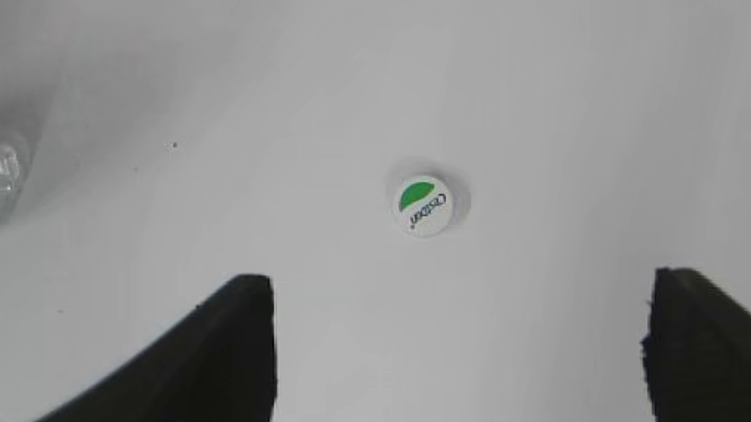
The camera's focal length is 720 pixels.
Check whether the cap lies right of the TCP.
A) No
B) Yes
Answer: A)
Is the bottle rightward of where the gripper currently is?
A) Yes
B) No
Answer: B)
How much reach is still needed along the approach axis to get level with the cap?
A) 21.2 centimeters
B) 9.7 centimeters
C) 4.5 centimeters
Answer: A)
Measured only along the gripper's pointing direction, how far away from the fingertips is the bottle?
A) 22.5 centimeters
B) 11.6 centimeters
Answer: A)
